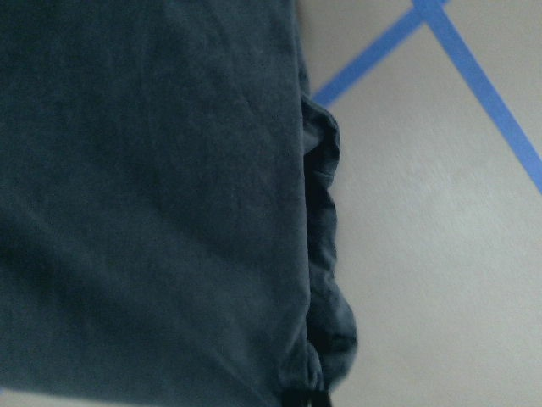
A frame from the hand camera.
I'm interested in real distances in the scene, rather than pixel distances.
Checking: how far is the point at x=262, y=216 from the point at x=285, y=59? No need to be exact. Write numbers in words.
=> Seven centimetres.
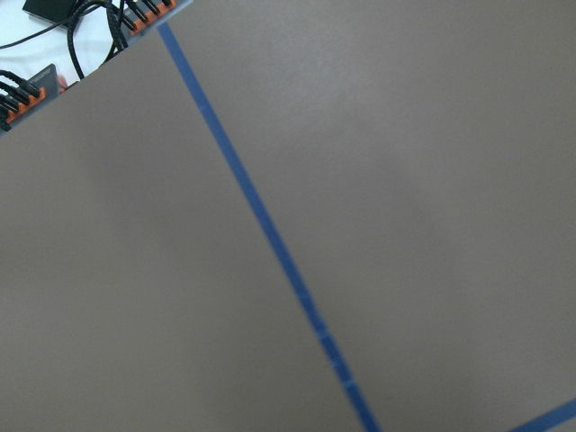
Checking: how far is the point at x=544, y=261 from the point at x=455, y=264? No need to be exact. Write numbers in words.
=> Six centimetres.
